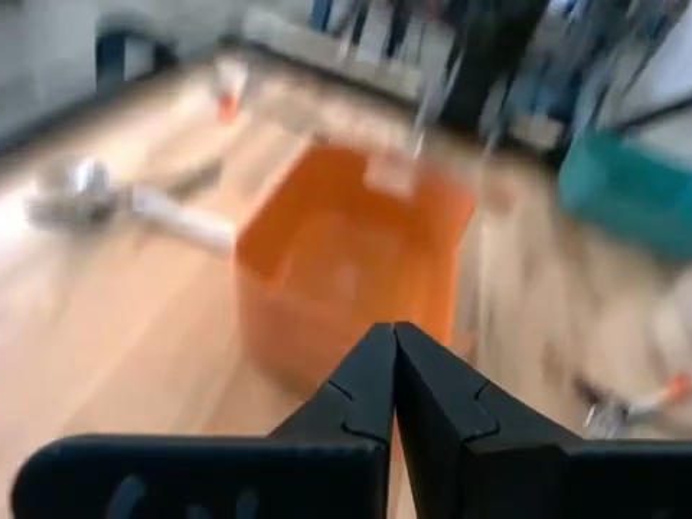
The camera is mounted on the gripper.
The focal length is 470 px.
Is the tool tip left of the orange bin at (346, 247)? (yes/no)
no

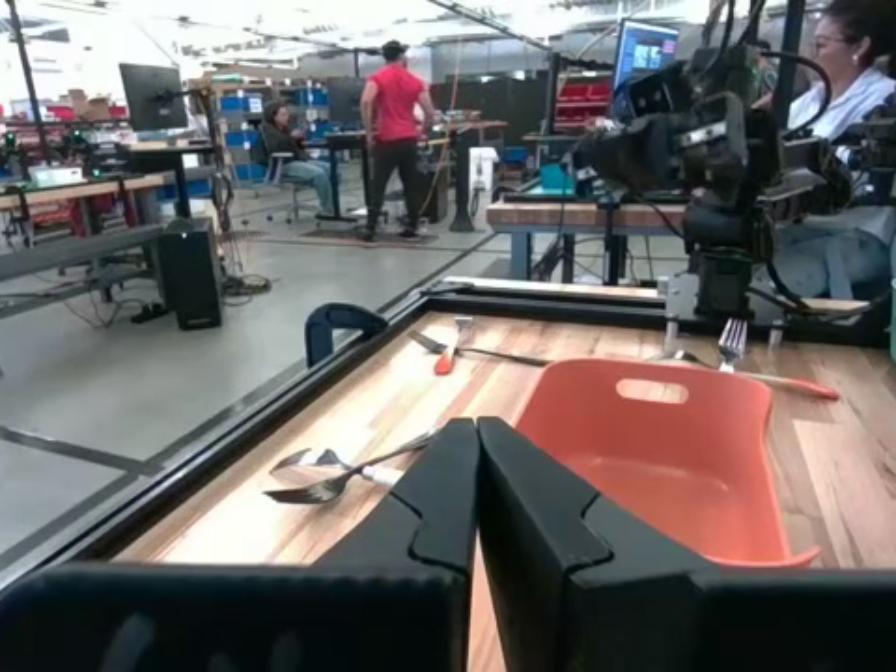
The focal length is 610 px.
Is the tool tip left of the orange bin at (652, 428)? (yes/no)
yes

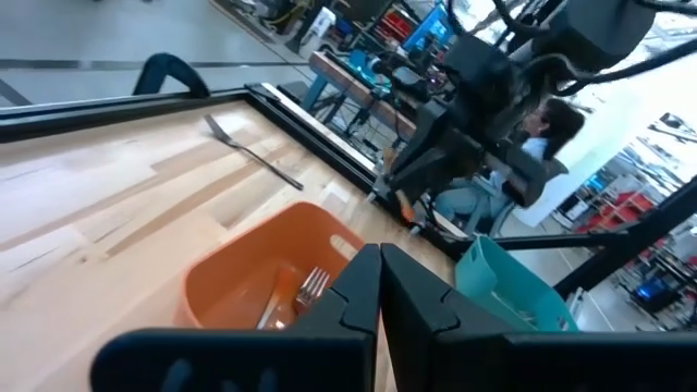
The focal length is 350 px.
Is the tool tip left of the pale-handled fork at (318, 278)? (yes/no)
no

